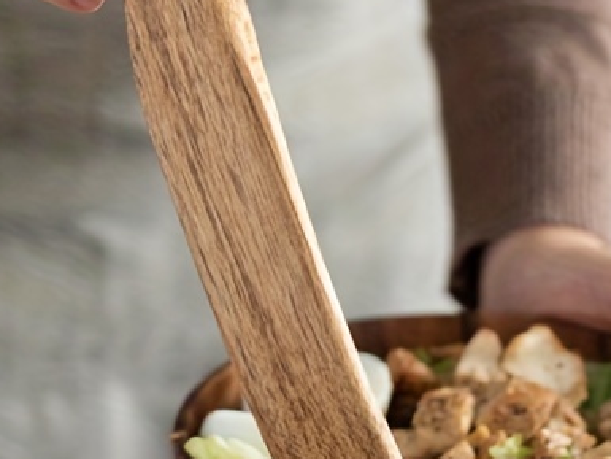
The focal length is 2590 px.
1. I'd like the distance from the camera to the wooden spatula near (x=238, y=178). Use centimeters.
72.7 cm, roughly.
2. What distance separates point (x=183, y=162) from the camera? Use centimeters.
I'd say 73.5 cm.
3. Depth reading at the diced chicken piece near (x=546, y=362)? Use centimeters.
I'd estimate 84.8 cm.
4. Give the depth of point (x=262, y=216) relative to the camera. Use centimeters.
Around 72.9 cm.
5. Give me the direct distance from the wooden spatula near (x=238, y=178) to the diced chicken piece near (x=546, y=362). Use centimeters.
~16.7 cm
